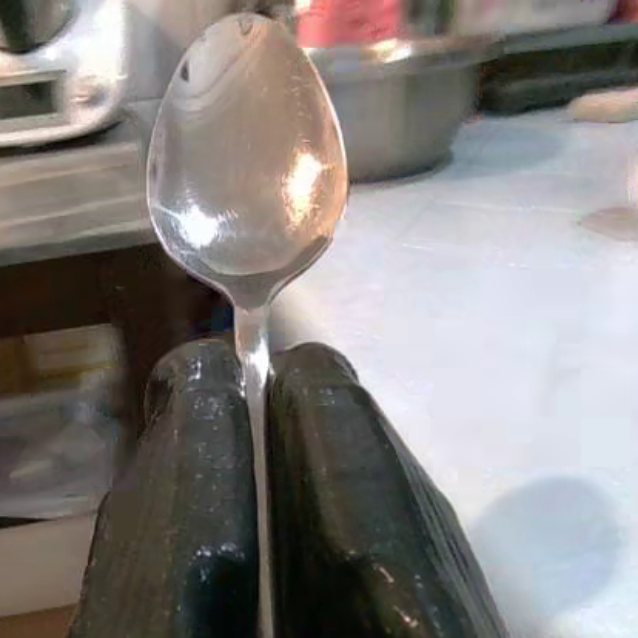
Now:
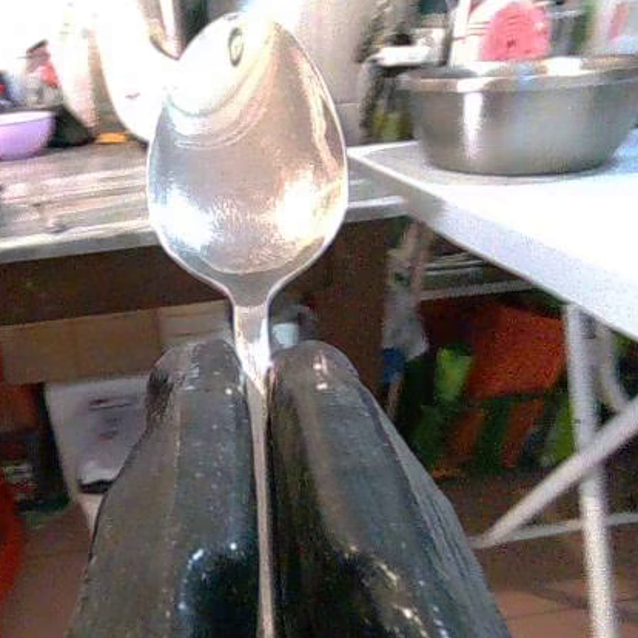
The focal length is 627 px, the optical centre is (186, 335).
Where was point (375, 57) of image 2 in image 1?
hidden
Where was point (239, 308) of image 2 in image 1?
moved
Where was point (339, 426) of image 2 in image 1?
on the gripper
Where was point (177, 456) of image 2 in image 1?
on the gripper
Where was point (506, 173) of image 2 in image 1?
hidden
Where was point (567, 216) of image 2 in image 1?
hidden
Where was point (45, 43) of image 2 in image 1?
out of view
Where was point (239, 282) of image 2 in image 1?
moved
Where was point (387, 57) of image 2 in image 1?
hidden
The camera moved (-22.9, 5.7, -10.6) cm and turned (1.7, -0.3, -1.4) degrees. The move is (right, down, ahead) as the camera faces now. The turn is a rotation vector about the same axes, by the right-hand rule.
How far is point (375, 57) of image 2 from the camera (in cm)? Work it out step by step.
Same point in image 1: hidden, so can't triangulate
Estimated depth ~ 102.2 cm
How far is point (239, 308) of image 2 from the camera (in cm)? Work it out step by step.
Same point in image 1: it moved, so can't triangulate
Estimated depth ~ 11.4 cm
